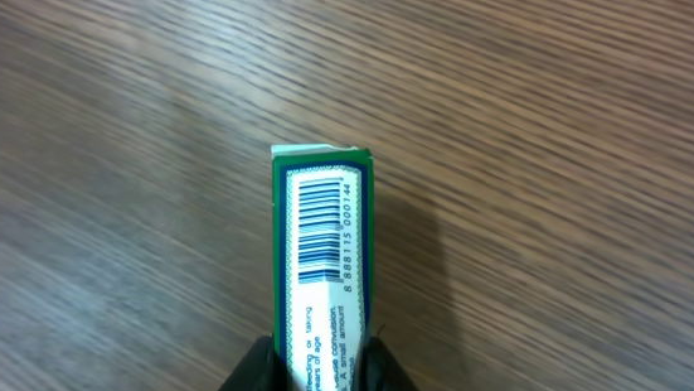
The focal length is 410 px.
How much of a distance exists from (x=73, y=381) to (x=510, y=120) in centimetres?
18.3

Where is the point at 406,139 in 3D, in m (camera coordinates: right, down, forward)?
(0.018, -0.017, 0.130)

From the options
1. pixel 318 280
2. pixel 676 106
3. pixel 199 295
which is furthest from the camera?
pixel 199 295

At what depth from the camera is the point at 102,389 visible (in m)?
0.148

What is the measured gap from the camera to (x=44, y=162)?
0.151m

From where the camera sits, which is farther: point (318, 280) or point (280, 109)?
point (280, 109)

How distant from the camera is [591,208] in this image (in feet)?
0.399

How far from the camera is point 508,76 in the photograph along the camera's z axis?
125mm

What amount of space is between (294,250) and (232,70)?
0.082m

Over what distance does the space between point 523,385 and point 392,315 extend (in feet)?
0.143

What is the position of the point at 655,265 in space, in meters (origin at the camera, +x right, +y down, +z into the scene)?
(0.087, 0.020, 0.119)

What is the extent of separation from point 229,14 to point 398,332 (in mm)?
120

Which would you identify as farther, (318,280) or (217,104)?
(217,104)

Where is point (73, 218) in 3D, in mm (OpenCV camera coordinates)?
(-105, 9, 149)

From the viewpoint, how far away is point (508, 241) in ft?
0.410

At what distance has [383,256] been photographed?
13.1cm

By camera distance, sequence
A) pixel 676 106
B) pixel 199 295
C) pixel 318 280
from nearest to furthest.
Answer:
pixel 318 280, pixel 676 106, pixel 199 295

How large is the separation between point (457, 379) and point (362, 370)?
0.201ft

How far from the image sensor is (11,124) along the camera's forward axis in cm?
15.3

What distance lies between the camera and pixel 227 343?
0.139 meters

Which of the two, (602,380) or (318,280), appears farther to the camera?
(602,380)

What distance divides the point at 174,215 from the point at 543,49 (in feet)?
0.427

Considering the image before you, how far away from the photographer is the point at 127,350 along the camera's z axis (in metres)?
0.146
